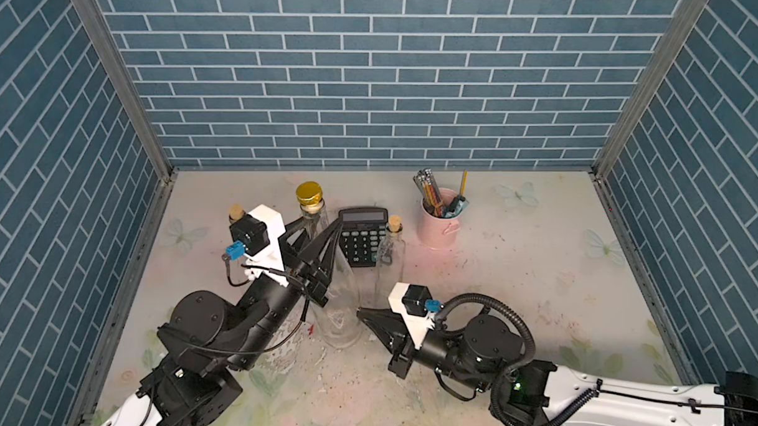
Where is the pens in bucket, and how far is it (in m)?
(424, 179), 0.970 m
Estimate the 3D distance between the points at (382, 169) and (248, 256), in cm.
82.6
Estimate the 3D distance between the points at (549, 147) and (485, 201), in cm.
24.6
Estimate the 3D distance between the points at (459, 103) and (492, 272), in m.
0.409
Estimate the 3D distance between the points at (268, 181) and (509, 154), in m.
0.654
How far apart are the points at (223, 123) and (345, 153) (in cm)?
32.2
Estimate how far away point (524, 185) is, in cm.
121.5
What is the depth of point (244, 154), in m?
1.238
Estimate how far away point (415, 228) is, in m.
1.114
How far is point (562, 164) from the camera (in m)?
1.278
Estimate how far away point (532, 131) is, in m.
1.178
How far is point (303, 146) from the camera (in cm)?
122.2
